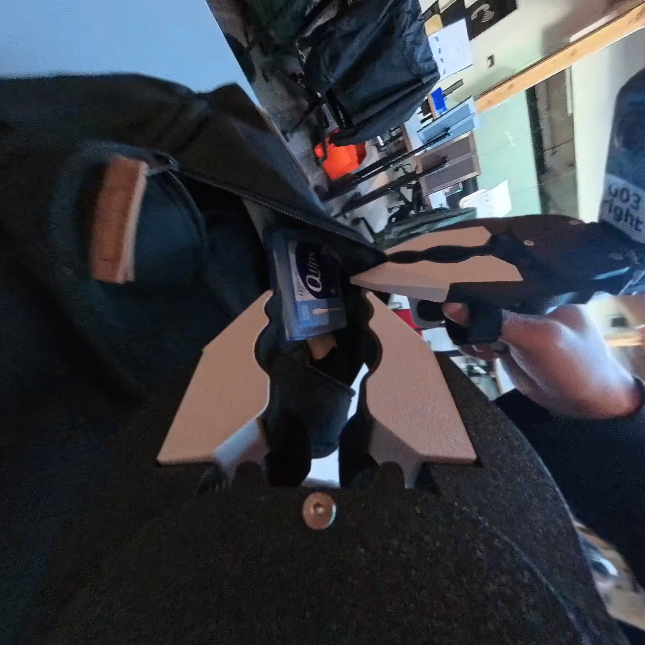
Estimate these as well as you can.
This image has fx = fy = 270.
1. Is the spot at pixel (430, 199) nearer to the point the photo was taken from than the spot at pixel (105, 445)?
No
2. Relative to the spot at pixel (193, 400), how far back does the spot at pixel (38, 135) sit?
4.5 centimetres
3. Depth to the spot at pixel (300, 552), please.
4.5 centimetres
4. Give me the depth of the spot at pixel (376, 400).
7.6 centimetres
